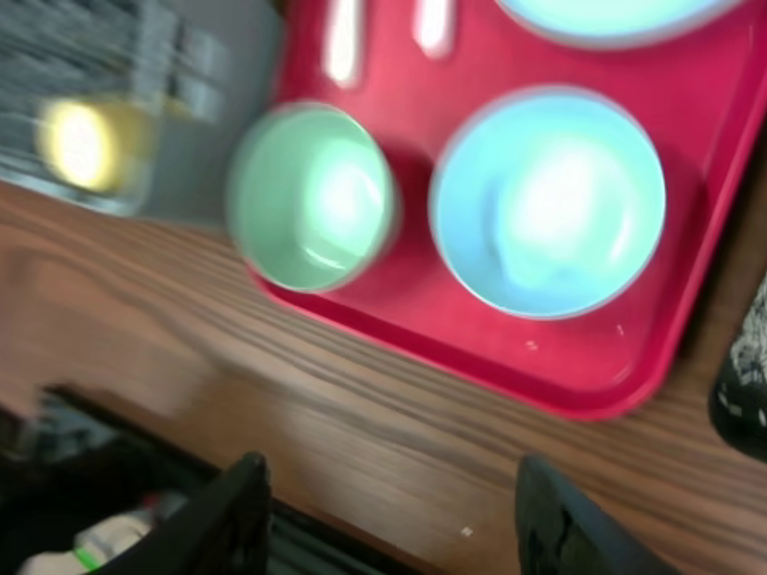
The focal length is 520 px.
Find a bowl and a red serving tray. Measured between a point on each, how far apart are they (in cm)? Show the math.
Bowl: at (547, 210), depth ≈ 31.4 cm
Red serving tray: at (582, 366), depth ≈ 31.1 cm
Offset across the image ≈ 9.7 cm
Depth offset = 31.4 − 31.1 = 0.3 cm
Straight-line distance = √(offset across the image² + depth offset²) = √(9.7² + 0.3²) = 9.7 cm
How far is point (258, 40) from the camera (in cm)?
37.3
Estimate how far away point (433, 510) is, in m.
0.36
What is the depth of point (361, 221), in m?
0.37
